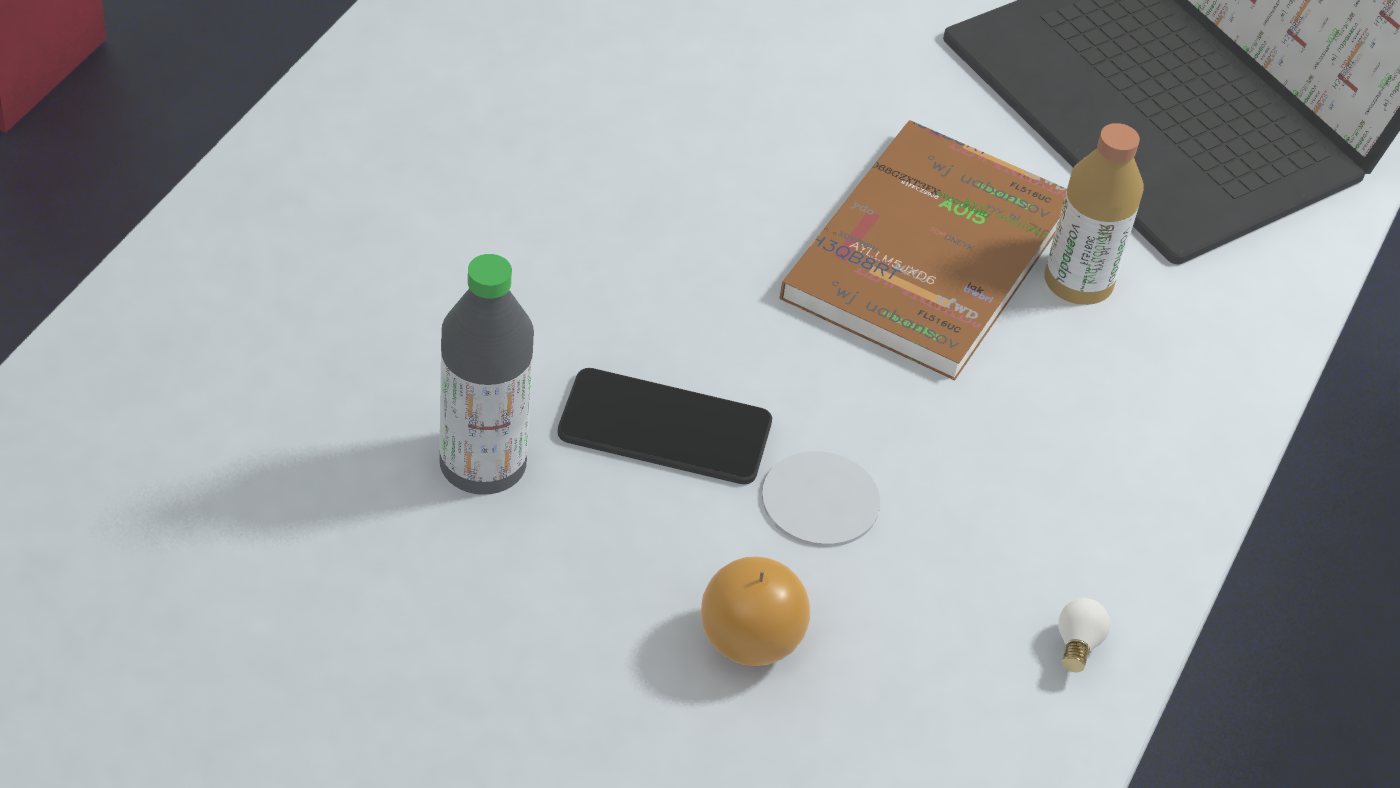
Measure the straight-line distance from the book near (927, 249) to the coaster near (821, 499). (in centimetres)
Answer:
~27 cm
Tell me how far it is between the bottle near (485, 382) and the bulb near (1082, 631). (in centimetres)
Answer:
~46 cm
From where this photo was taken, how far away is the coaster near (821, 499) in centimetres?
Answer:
~187 cm
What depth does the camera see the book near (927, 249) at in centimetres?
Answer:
~203 cm
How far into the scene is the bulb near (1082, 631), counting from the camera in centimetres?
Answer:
~178 cm
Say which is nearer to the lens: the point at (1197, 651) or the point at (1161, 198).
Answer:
the point at (1161, 198)
